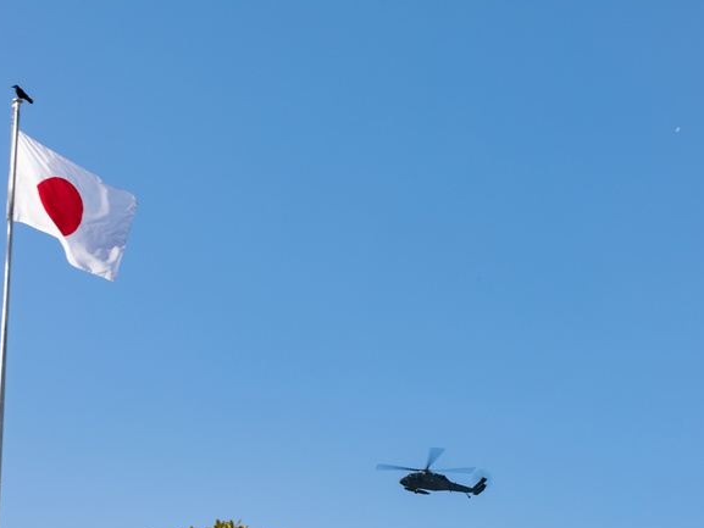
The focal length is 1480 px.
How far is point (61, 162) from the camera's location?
28.2 m

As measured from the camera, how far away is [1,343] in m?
27.5

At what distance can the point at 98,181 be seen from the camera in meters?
28.1

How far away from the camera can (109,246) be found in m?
28.0

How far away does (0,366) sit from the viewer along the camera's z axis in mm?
27261
